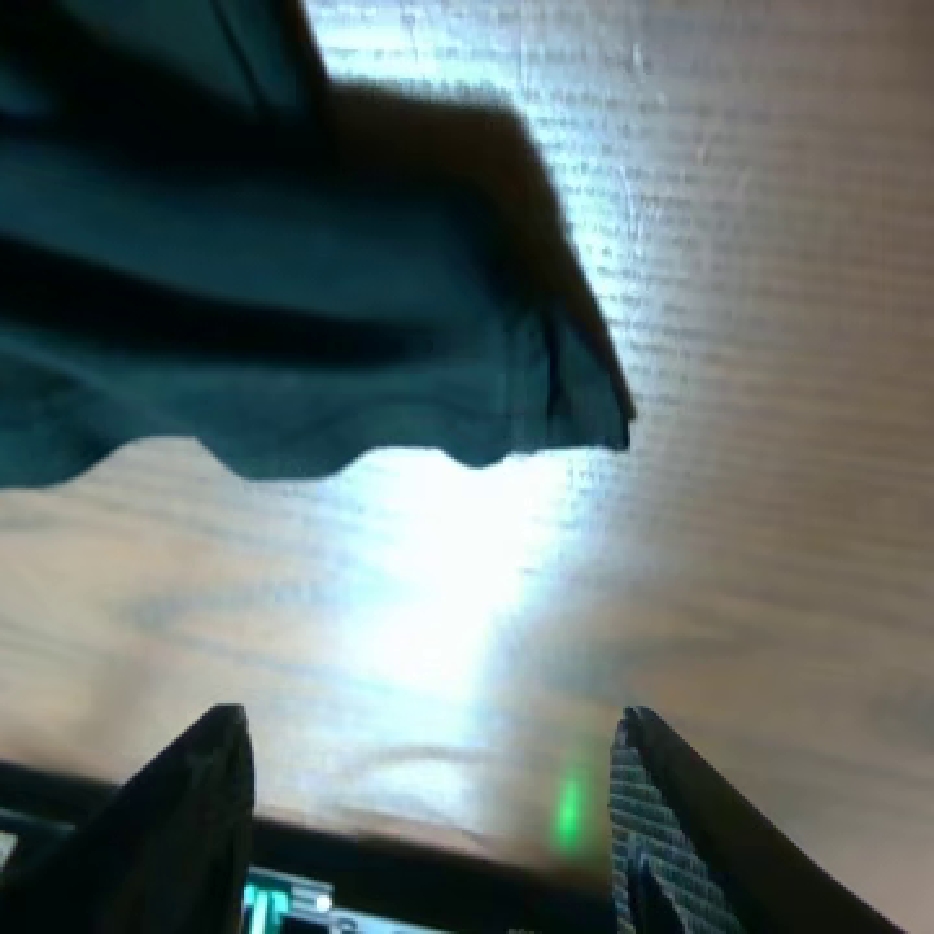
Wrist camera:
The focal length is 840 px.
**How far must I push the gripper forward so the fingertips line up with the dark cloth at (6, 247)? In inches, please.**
3.8

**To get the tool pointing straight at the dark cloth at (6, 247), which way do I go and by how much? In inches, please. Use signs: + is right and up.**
-3.4, +1.6

